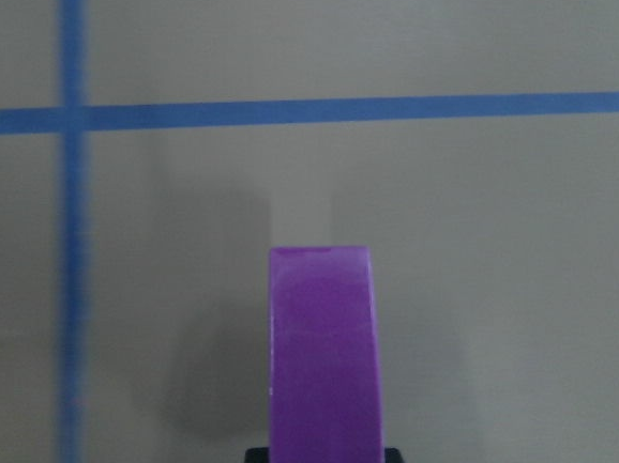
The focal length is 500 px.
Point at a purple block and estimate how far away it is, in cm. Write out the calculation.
Pixel: (325, 392)
Endpoints: (271, 355), (377, 355)
Span in pixels = 377 - 271 = 106 px
Physical span ≈ 3.0 cm
Depth = focal length * physical span / span in pixels = 500 * 3.0 / 106 = 14.2 cm
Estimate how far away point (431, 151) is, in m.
0.23
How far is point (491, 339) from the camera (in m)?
0.23
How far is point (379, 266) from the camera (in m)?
0.22
